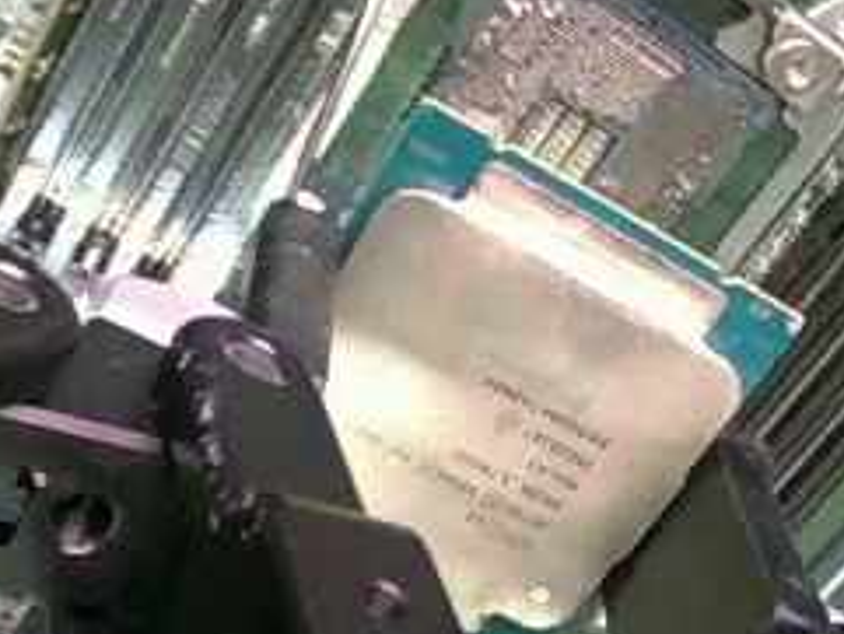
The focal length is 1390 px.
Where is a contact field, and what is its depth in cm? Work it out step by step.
Pixel: (607, 82)
Edge pixels: (471, 1), (738, 163)
Size in the image = √((738 − 471)² + (163 − 1)²) = 312 px
True size ≈ 5.2 cm
Distance = focal length × true size / size in the image = 1390 × 5.2 / 312 = 23.2 cm
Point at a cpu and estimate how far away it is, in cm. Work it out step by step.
Pixel: (534, 415)
Edge pixels: (338, 289), (673, 494)
Size in the image = √((673 − 338)² + (494 − 289)²) = 393 px
True size ≈ 4.1 cm
Distance = focal length × true size / size in the image = 1390 × 4.1 / 393 = 14.5 cm
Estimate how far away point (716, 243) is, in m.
0.24
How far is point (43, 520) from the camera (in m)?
0.10
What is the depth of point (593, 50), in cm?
22.3
